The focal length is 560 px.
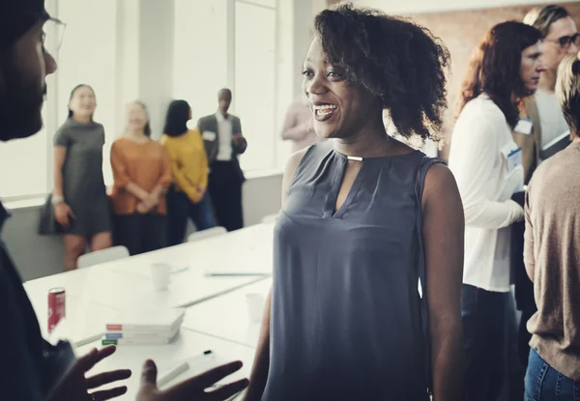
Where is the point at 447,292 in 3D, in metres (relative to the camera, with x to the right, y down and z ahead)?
(0.35, 0.20, 1.23)

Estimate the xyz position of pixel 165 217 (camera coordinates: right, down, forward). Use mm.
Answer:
(-896, 126, 4016)

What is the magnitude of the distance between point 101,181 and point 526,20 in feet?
9.34

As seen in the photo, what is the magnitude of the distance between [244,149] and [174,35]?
0.96 m

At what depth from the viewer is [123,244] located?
3.72 metres

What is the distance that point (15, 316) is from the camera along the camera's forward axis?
23.3 inches

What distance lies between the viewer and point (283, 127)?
4090 mm

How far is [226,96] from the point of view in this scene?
153 inches

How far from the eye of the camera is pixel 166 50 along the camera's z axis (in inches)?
152

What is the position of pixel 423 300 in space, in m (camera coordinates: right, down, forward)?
(0.30, 0.22, 1.25)

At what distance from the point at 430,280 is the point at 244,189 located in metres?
2.62

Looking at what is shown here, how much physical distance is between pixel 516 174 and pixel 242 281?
1.32 metres

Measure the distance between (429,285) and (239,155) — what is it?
105 inches

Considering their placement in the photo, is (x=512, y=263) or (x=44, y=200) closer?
(x=512, y=263)

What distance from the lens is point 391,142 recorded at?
1373mm

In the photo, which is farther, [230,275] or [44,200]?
[44,200]

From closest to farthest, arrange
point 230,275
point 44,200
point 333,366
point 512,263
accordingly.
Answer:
point 333,366 → point 512,263 → point 230,275 → point 44,200

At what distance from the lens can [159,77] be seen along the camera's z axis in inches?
154

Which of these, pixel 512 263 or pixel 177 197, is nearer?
pixel 512 263

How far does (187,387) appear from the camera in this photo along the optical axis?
2.70 feet

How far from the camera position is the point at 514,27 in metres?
2.10

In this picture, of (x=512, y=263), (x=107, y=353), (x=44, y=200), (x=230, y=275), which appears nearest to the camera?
(x=107, y=353)

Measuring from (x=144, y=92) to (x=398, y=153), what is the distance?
304 cm
